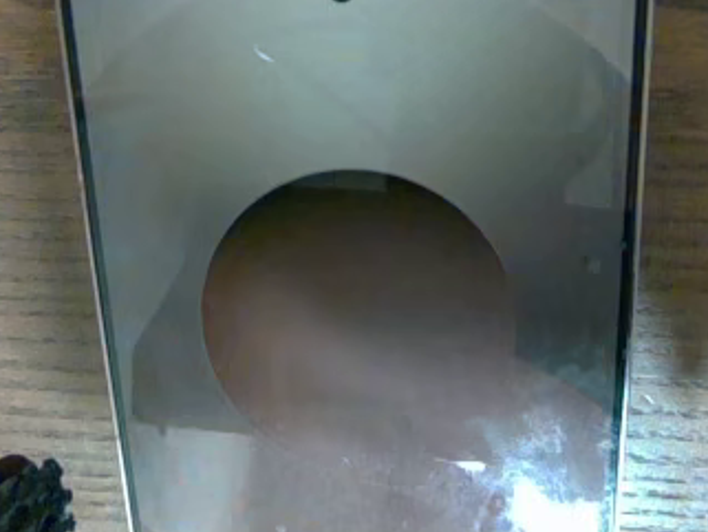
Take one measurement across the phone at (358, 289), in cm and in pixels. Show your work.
Real size ≈ 8.4 cm
Opposite edges: (97, 291), (633, 288)
Size in pixels = √((633 − 97)² + (291 − 288)²) = 536 px
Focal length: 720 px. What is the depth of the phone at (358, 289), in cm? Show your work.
Distance from the camera = focal length × real size / size in pixels = 720 × 8.4 / 536 = 11.3 cm
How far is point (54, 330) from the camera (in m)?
0.12
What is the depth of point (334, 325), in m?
0.11
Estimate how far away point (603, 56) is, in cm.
10.1
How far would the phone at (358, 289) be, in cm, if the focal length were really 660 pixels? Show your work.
Distance from the camera = focal length × real size / size in pixels = 660 × 8.4 / 536 = 10.3 cm
